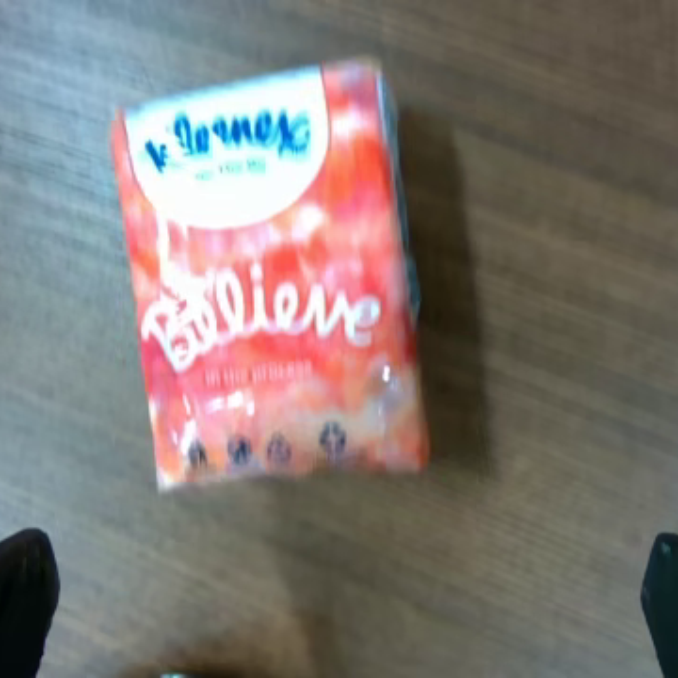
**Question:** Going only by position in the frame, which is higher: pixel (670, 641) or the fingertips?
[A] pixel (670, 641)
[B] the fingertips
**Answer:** B

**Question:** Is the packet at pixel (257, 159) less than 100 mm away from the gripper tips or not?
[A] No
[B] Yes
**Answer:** B

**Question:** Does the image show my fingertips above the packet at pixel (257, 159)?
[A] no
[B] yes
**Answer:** A

